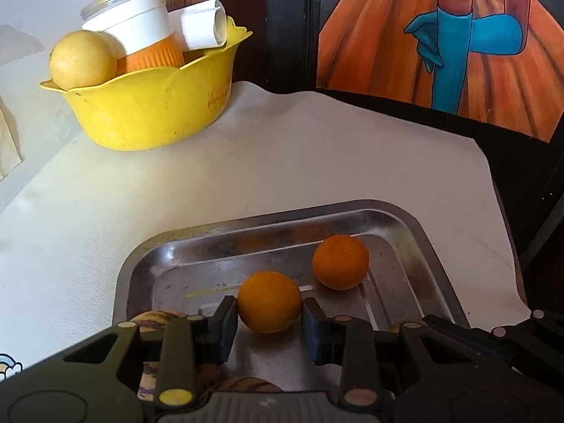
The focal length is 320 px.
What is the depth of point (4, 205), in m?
0.246
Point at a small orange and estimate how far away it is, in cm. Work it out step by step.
Pixel: (341, 257)
Endpoints: (316, 249), (366, 274)
Apparent size = sqrt((366 - 316)^2 + (274 - 249)^2) = 56 px
Actual size ≈ 3.3 cm
Distance = focal length * actual size / apparent size = 320 * 3.3 / 56 = 18.9 cm
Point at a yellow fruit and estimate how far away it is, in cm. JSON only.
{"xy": [82, 60], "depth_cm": 18.3}
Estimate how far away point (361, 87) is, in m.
0.569
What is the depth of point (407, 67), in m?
0.507
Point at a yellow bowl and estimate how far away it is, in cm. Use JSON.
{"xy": [150, 108], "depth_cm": 23.6}
